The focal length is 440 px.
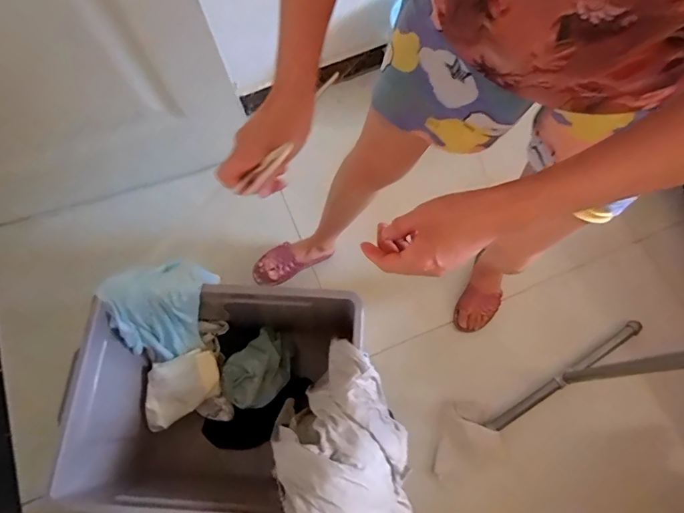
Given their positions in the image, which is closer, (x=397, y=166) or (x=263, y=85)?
(x=397, y=166)

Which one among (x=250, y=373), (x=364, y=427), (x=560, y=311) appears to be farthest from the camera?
(x=560, y=311)

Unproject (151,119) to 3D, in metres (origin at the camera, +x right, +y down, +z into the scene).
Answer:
(-0.483, -0.349, 1.114)

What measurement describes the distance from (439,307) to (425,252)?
28.73 inches

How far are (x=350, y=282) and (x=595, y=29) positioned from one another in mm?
843

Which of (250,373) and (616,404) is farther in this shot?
(616,404)

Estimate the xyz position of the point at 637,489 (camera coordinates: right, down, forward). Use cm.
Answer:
(77.8, 61.3, 115.3)

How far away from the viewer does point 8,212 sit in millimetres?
1160

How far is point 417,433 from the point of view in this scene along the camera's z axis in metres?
0.975

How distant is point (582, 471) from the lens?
1.217 meters

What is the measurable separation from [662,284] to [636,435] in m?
0.462

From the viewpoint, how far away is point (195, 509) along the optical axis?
0.691 metres

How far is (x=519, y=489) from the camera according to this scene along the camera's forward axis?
4.058 feet

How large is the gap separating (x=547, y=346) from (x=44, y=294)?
1.249 m

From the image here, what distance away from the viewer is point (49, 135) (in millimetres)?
1070

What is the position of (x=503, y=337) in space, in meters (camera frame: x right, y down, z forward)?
(0.386, 0.194, 1.045)

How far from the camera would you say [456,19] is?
424 mm

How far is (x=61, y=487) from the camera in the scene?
68.8 cm

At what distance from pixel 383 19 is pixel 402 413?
1.036m

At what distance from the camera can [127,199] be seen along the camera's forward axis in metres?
1.175

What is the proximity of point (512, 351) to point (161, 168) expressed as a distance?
1011mm

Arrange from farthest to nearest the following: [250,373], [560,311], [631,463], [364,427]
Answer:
[631,463], [560,311], [250,373], [364,427]
